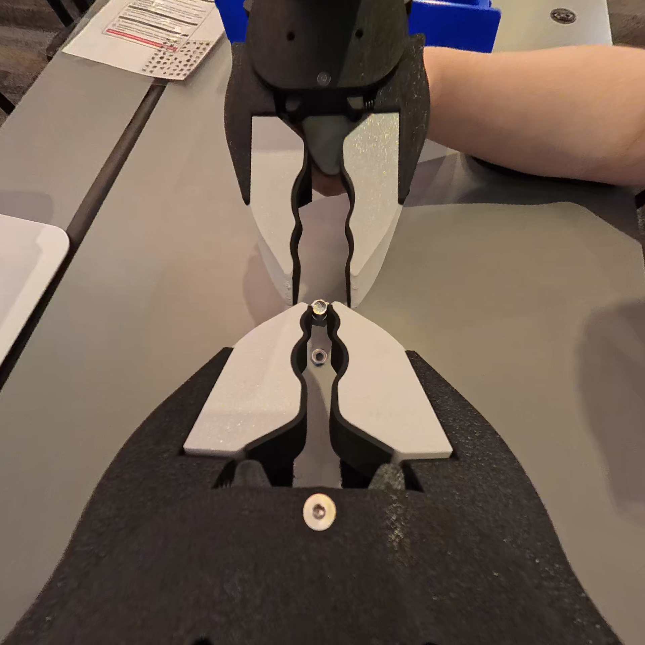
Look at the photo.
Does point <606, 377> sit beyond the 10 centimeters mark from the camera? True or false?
True.

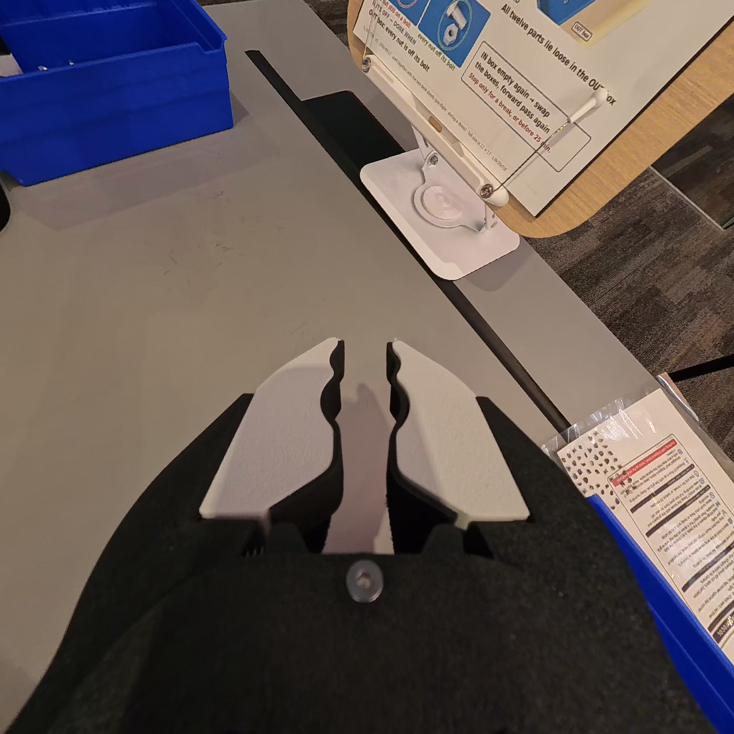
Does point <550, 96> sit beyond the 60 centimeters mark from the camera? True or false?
False.

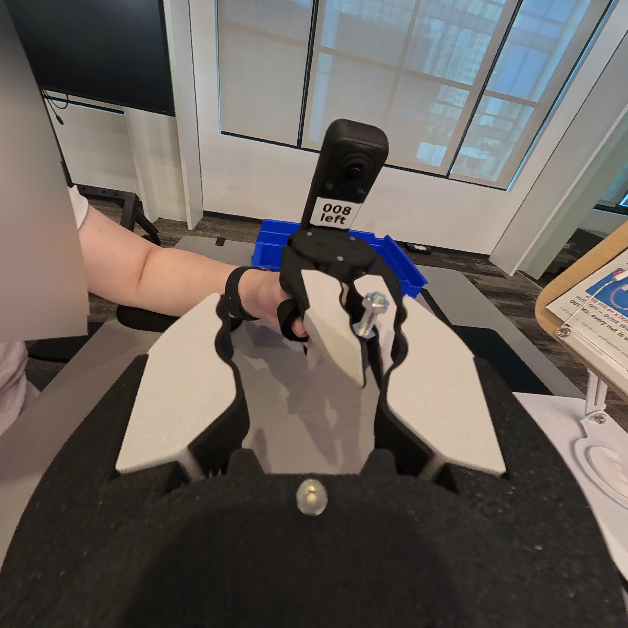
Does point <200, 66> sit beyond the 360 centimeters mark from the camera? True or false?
False.

